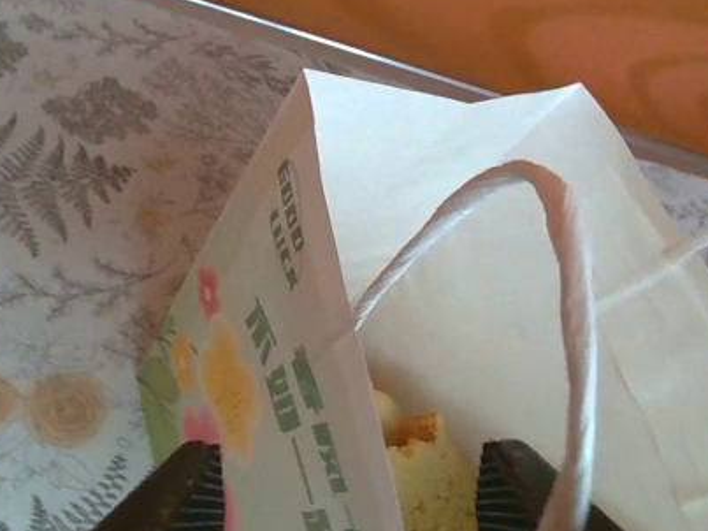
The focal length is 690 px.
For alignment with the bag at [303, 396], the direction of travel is left.
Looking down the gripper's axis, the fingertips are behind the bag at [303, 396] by 8.4 centimetres.
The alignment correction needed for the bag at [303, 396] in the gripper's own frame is 1.3 centimetres to the left and 5.6 centimetres down.
